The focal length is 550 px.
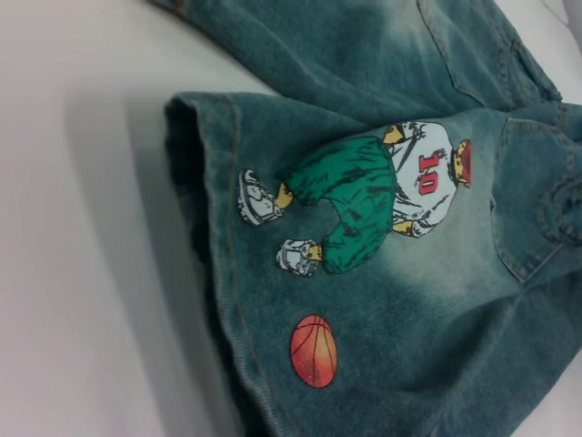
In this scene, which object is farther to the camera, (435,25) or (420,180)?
(435,25)

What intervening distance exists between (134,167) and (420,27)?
0.276 m

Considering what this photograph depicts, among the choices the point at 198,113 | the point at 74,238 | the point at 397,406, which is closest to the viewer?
the point at 74,238

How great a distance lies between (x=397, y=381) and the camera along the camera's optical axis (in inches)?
9.67

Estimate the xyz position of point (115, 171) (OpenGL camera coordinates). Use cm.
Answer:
(-5.3, 1.6, -17.4)

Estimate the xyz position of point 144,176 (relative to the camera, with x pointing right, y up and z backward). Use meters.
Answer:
(-0.046, 0.015, -0.181)

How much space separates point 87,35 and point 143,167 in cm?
4.6

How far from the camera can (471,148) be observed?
31.6cm

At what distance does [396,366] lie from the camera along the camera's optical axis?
9.75 inches

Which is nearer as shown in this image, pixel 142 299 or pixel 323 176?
pixel 142 299

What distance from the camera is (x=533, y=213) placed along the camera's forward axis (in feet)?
1.397

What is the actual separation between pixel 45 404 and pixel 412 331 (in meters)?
0.171

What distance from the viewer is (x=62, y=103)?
168mm

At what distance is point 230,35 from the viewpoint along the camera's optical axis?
227 mm

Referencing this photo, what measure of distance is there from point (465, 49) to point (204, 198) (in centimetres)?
32.2

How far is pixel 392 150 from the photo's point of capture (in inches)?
10.05

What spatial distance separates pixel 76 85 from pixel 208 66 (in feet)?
0.202

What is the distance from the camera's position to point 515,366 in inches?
13.16

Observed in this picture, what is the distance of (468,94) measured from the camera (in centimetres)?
41.3

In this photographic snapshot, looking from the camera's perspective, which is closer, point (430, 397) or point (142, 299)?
point (142, 299)

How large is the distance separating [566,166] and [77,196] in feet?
1.271

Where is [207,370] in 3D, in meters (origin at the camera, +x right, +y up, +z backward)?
(-0.024, -0.047, -0.176)

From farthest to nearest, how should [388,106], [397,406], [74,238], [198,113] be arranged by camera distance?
[388,106], [397,406], [198,113], [74,238]
